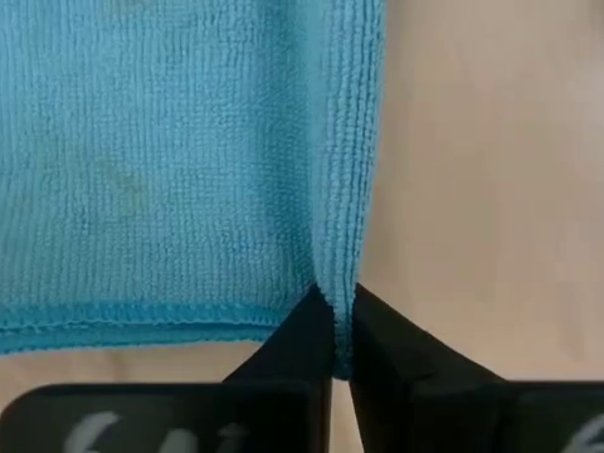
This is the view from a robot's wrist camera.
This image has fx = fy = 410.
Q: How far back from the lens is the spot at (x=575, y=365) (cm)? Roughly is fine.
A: By my estimate, the spot at (x=575, y=365) is 13 cm from the camera.
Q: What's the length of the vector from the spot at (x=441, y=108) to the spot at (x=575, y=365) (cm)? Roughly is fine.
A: The spot at (x=575, y=365) lies at a distance from the spot at (x=441, y=108) of about 9 cm.
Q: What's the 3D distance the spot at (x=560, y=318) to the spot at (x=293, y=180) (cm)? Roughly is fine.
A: The segment joining the spot at (x=560, y=318) and the spot at (x=293, y=180) has a length of 9 cm.
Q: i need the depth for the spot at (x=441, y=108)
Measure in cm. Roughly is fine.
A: The estimated depth of the spot at (x=441, y=108) from the camera is 12 cm.
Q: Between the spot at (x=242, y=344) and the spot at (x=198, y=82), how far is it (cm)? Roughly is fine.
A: In the real scene, the spot at (x=198, y=82) and the spot at (x=242, y=344) are separated by 8 cm, point to point.
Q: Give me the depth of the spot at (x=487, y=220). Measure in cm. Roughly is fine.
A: Measured from the camera, the spot at (x=487, y=220) is 12 cm away.
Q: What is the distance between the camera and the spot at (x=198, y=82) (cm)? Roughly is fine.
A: The estimated depth of the spot at (x=198, y=82) from the camera is 11 cm.
